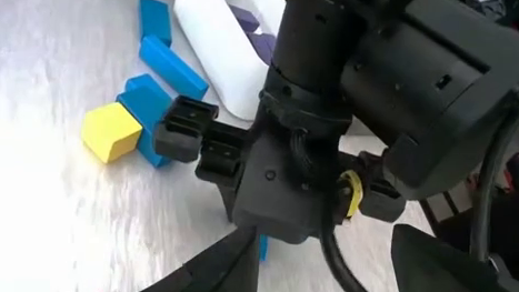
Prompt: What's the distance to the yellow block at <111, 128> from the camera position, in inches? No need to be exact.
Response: approx. 11 inches

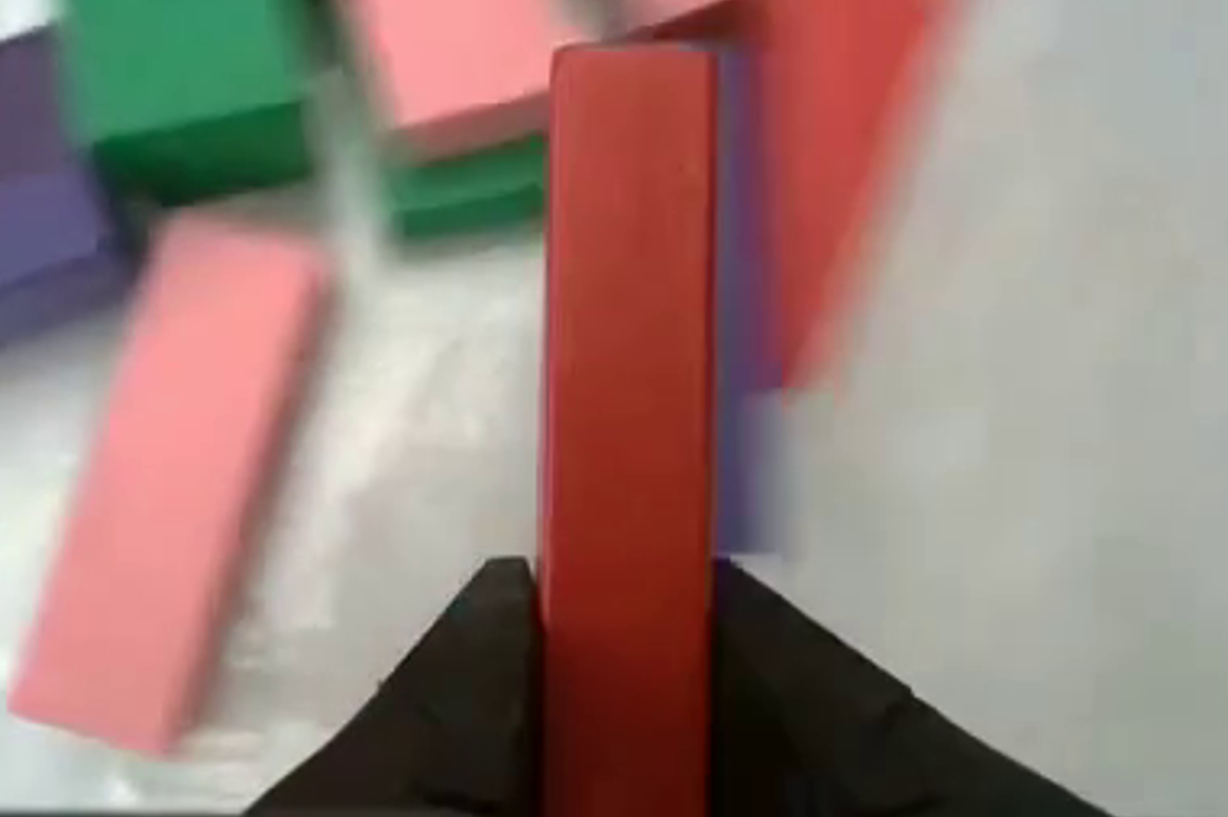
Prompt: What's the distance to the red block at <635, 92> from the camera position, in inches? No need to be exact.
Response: approx. 3 inches

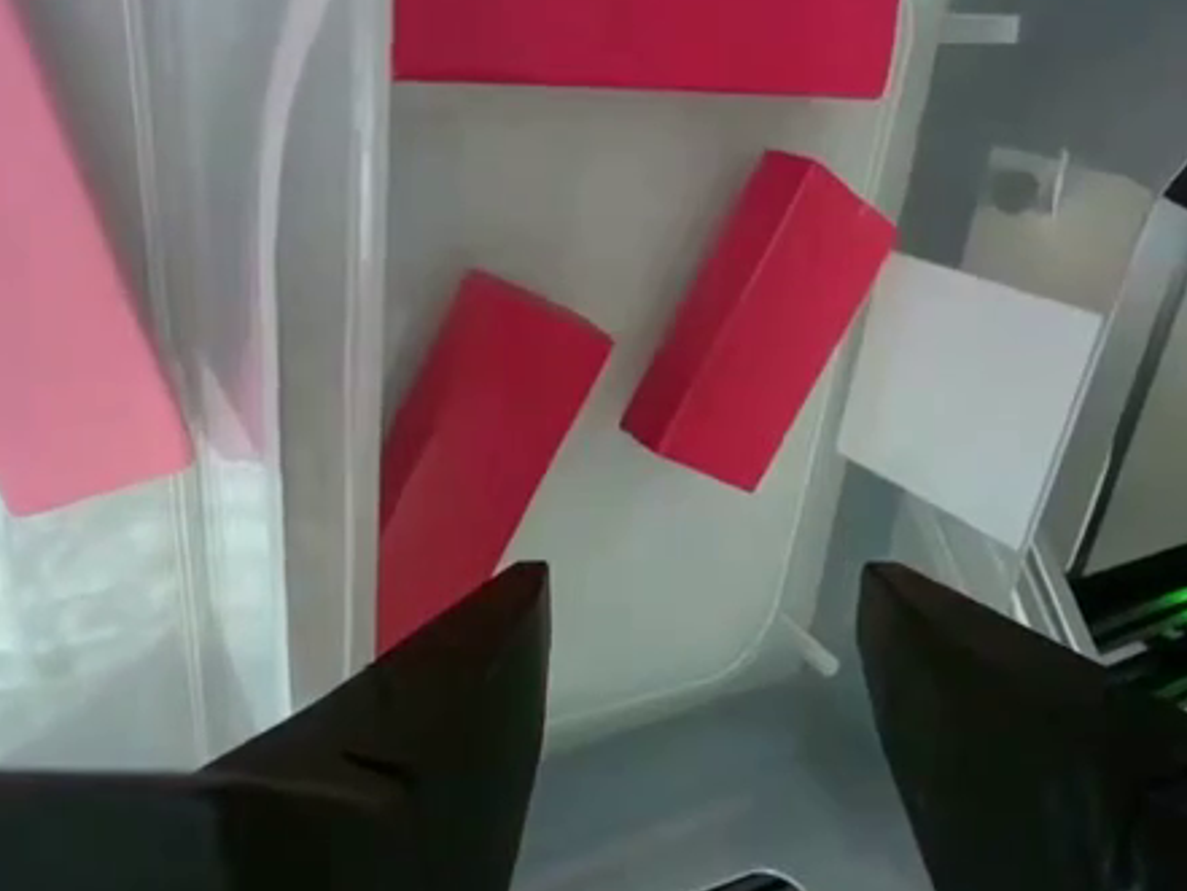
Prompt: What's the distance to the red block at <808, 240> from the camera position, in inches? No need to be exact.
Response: approx. 7 inches

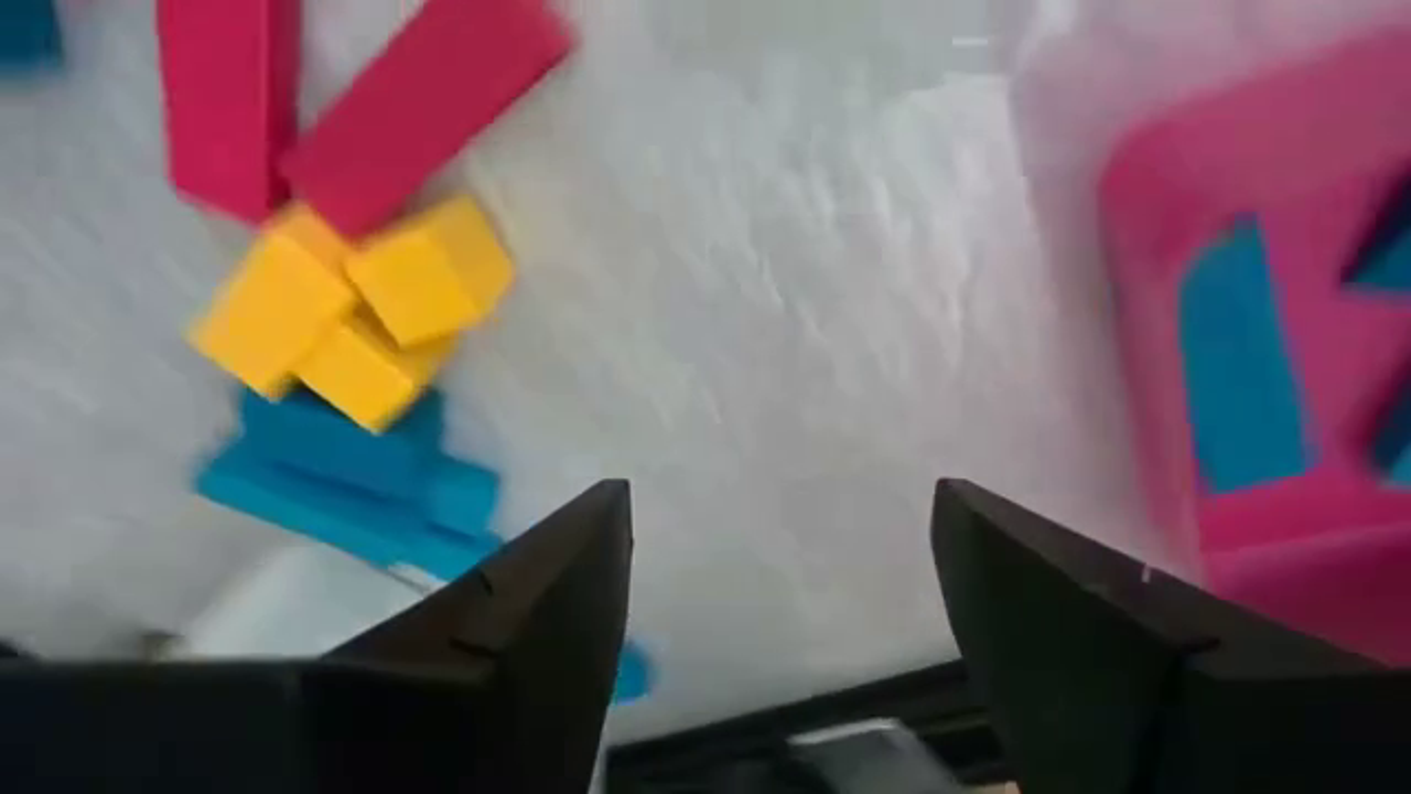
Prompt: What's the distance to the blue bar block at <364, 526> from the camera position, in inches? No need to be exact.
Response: approx. 10 inches

